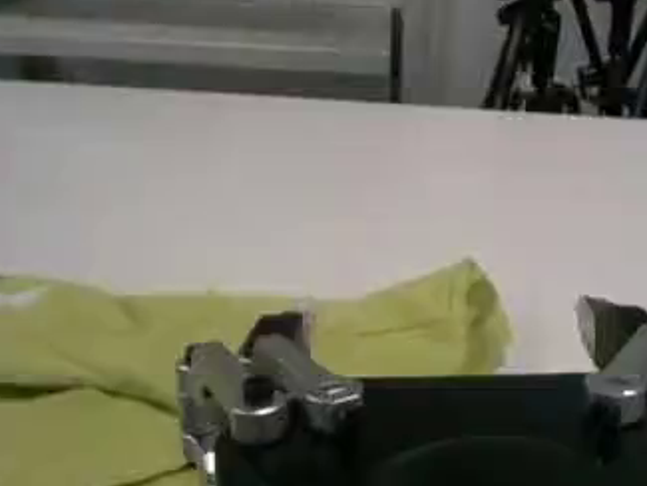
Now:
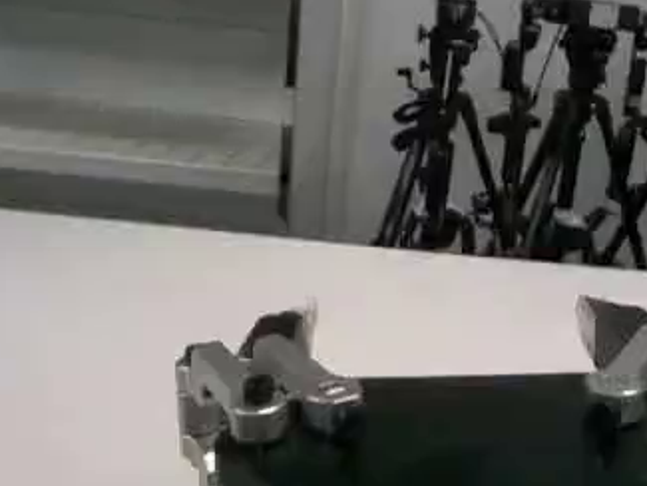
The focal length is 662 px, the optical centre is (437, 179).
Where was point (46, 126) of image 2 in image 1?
[163, 21]
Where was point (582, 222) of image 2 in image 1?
out of view
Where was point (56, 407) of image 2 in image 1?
[246, 245]
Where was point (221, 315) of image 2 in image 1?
[370, 172]
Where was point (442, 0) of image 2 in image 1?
out of view
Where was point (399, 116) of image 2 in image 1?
out of view
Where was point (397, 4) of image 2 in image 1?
out of view
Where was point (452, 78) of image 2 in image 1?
out of view
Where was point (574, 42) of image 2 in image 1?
out of view
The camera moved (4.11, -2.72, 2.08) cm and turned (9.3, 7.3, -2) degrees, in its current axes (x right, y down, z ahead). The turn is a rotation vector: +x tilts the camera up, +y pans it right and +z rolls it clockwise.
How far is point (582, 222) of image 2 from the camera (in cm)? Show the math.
Same point in image 1: out of view, so can't triangulate
Depth ≈ 136.1 cm
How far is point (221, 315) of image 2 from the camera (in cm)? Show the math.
Same point in image 1: (370, 172)
Lens distortion: small
Corrected for the turn = (370, 172) rotated by (-9.3, -7.3, 2) degrees = (280, 277)
Disparity in x = 280 − 221 = 59 px
Pixels from centre = 280 − 437 = -157 px
Depth = (focal length × move right − pixels from centre × move ahead) / disparity = (662 × 4.11 − (-157) × 2.08) / 59 = (2720.82 − (-326.56)) / 59 = 3047.38 / 59 = 51.7 cm
